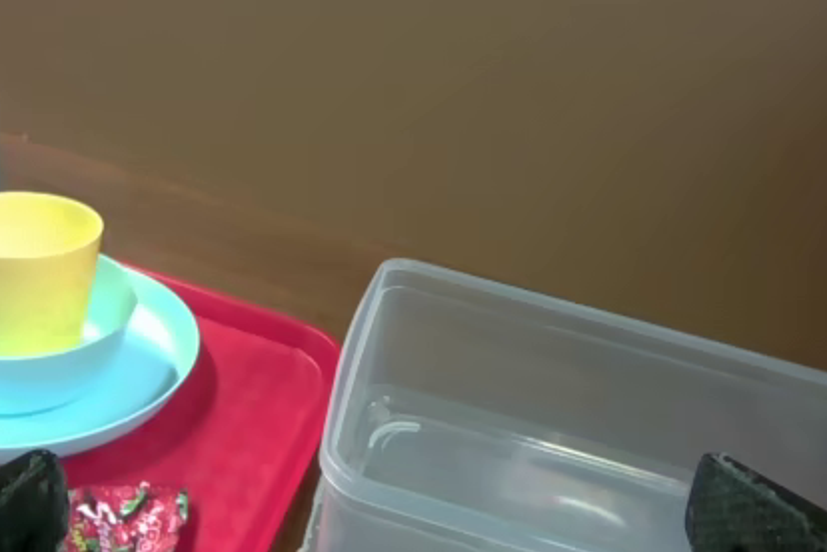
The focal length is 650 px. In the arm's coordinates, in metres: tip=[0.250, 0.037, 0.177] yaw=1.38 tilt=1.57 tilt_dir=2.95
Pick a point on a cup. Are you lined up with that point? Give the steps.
Cup: at (18, 269)
Going straight down, the gripper lands: below the picture
Error right in the picture ~ -0.151 m
Error up in the picture ~ 0.197 m
Picture right, in the arm's axes = (cos(yaw), sin(yaw)) = (cos(1.38), sin(1.38)) = (0.190, 0.982)
Picture up, in the arm's axes = (-sin(yaw), cos(yaw)) = (-0.982, 0.190)
Move = error right * picture right + error up * picture up = -0.151 * (0.190, 0.982) + 0.197 * (-0.982, 0.190) = (-0.222, -0.111) m
New position = tip + move = (0.250, 0.037) + (-0.222, -0.111) = (0.028, -0.074) m
Distance to move = sqrt((-0.222)**2 + (-0.111)**2) = 0.248 m
Lined up (within 0.02 m)? 0.248 >= 0.02, so no
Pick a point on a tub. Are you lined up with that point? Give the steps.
Tub: at (584, 429)
Going straight down, the gripper lands: below the picture
Error right in the picture ~ 0.164 m
Error up in the picture ~ 0.241 m
Picture right, in the arm's axes = (cos(yaw), sin(yaw)) = (cos(1.38), sin(1.38)) = (0.190, 0.982)
Picture up, in the arm's axes = (-sin(yaw), cos(yaw)) = (-0.982, 0.190)
Move = error right * picture right + error up * picture up = 0.164 * (0.190, 0.982) + 0.241 * (-0.982, 0.190) = (-0.206, 0.207) m
New position = tip + move = (0.250, 0.037) + (-0.206, 0.207) = (0.044, 0.244) m
Distance to move = sqrt((-0.206)**2 + 0.207**2) = 0.292 m
Lined up (within 0.02 m)? 0.292 >= 0.02, so no
